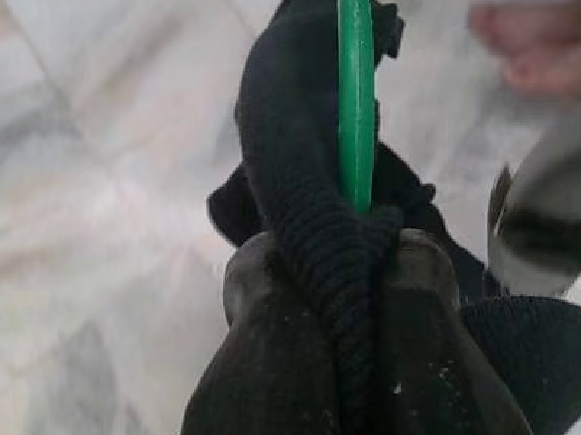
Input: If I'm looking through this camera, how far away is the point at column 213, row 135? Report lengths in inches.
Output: roughly 34 inches
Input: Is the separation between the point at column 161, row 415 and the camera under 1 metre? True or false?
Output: true
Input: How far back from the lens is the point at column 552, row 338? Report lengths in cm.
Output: roughly 10 centimetres
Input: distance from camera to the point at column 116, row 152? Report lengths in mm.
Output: roughly 867 millimetres
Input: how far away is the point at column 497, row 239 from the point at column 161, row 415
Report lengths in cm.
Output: roughly 50 centimetres
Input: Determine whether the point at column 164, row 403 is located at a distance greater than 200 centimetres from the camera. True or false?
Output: false
